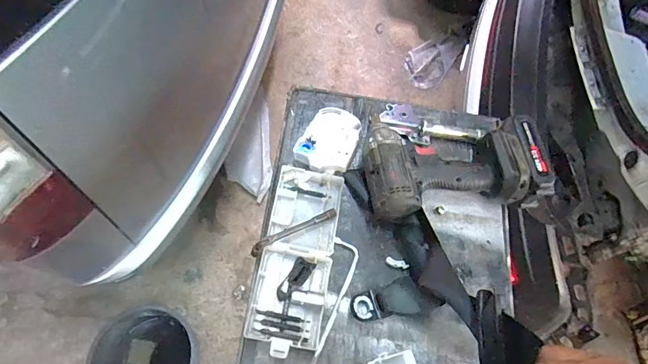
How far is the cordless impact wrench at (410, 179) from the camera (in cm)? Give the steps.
Edges: (364, 175), (543, 148)
Actual span parallel to the image plane ≈ 24.7 cm
Span in pixels = √((543 − 364)² + (175 − 148)²) = 181 px
Focal length ≈ 410 px
Distance = focal length × actual span / span in pixels = 410 × 24.7 / 181 = 56.0 cm
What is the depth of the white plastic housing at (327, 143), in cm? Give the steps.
Edges: (346, 110), (312, 170)
Actual span parallel to the image plane ≈ 9.8 cm
Span in pixels = √((346 − 312)² + (170 − 110)²) = 69 px
Distance = focal length × actual span / span in pixels = 410 × 9.8 / 69 = 58.2 cm
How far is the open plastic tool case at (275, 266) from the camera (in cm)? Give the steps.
Edges: (311, 170), (277, 358)
Actual span parallel to the image plane ≈ 24.1 cm
Span in pixels = √((311 − 277)² + (358 − 170)²) = 191 px
Distance = focal length × actual span / span in pixels = 410 × 24.1 / 191 = 51.7 cm
